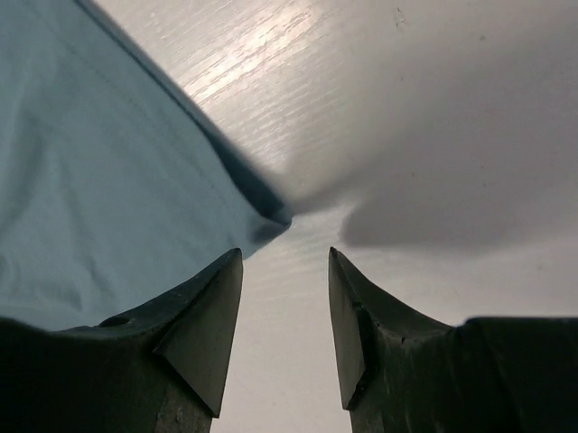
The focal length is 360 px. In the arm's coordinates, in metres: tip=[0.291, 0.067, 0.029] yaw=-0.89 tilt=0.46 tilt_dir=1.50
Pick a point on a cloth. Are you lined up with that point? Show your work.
Cloth: at (127, 193)
Spot straight below the gripper: (297, 235)
Gap right in the picture ≈ -0.092 m
Gap up in the picture ≈ 0.007 m
Picture right, in the arm's axes = (cos(yaw), sin(yaw)) = (cos(-0.89), sin(-0.89)) = (0.629, -0.777)
Picture up, in the arm's axes = (-sin(yaw), cos(yaw)) = (0.777, 0.629)
Move = gap right × picture right + gap up × picture up = -0.092 × (0.629, -0.777) + 0.007 × (0.777, 0.629) = (-0.052, 0.076) m
New position = tip + move = (0.291, 0.067) + (-0.052, 0.076) = (0.239, 0.143) m
Distance to move = √((-0.052)² + 0.076²) = 0.092 m
Lined up (within 0.02 m)? 0.092 ≥ 0.02, so no
